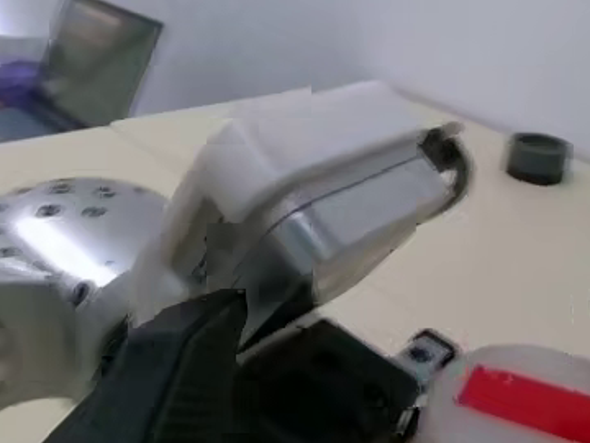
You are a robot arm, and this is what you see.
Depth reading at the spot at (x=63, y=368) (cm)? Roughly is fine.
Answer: around 18 centimetres
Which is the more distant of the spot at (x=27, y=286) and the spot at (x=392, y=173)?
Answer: the spot at (x=27, y=286)
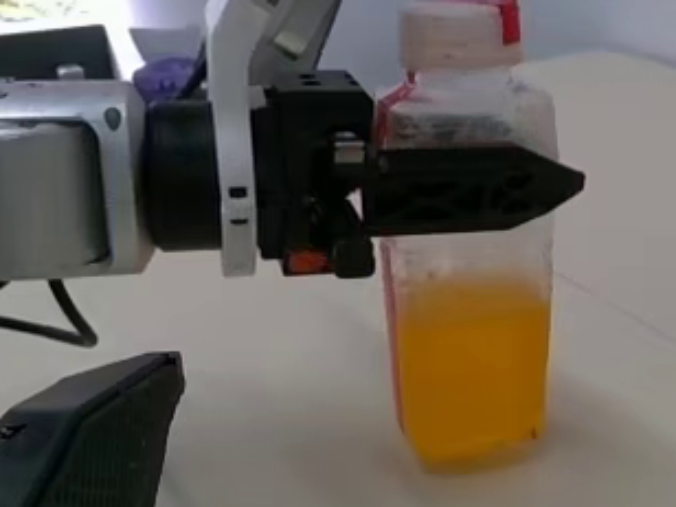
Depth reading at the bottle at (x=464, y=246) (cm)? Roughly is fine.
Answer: around 28 centimetres
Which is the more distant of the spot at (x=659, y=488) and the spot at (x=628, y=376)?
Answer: the spot at (x=628, y=376)
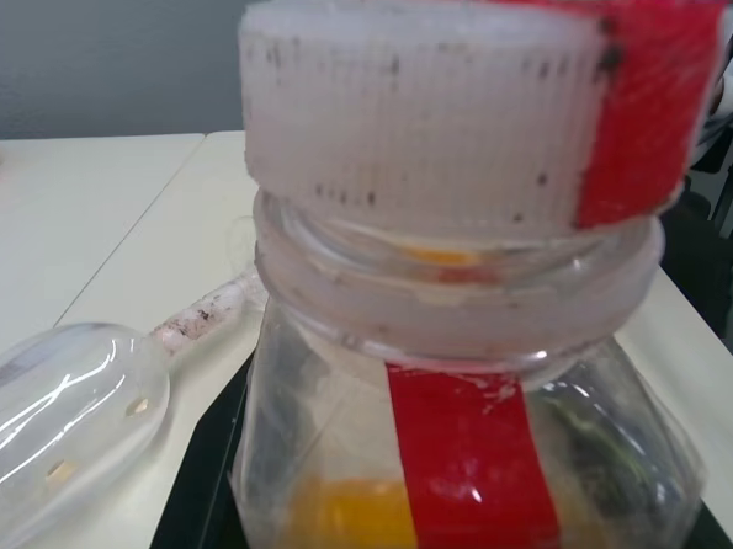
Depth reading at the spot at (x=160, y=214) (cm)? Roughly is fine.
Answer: around 41 centimetres
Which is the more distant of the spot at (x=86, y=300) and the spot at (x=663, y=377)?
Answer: the spot at (x=86, y=300)
